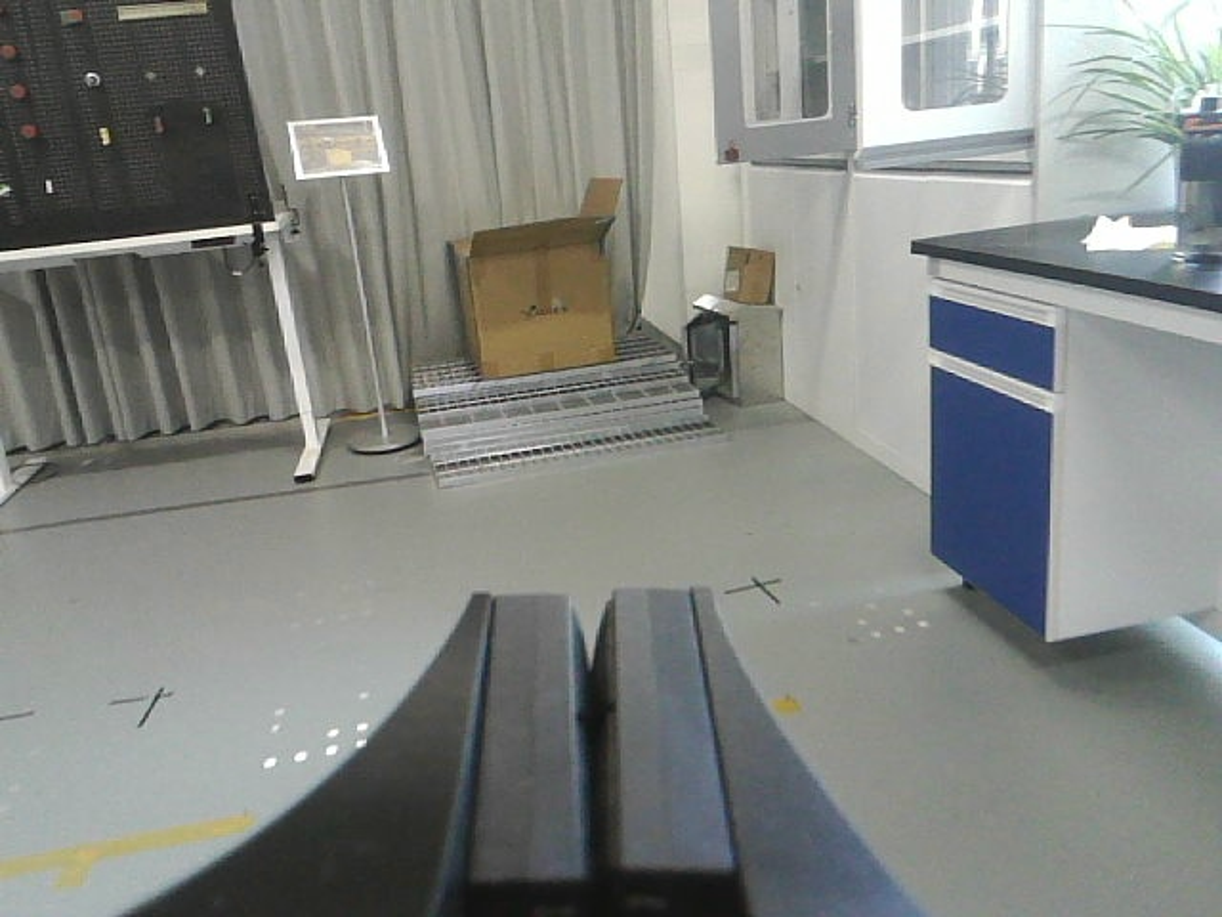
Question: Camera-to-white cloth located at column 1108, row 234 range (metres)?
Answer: 1.608 metres.

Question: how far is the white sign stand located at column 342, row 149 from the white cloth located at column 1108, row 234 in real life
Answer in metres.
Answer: 2.318 metres.

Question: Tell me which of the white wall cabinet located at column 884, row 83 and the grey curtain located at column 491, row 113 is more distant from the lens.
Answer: The grey curtain.

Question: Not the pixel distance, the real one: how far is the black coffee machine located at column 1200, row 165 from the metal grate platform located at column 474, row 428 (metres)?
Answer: 2.209 metres.

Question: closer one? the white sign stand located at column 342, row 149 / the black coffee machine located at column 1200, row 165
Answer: The black coffee machine.

